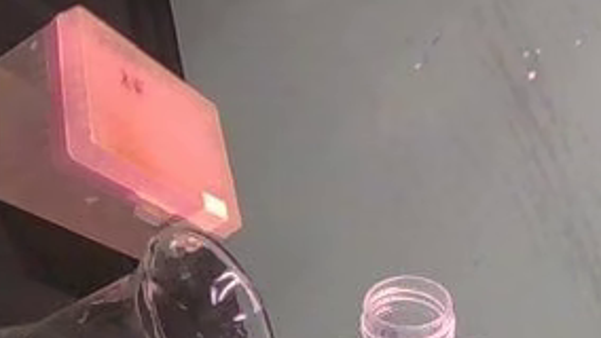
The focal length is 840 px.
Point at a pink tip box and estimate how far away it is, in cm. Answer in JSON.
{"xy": [106, 144], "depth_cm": 35.7}
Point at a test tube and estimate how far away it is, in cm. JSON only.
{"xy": [407, 324], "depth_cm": 15.3}
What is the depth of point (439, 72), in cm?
91.3
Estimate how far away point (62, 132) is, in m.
0.353
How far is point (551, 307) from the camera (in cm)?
75.6
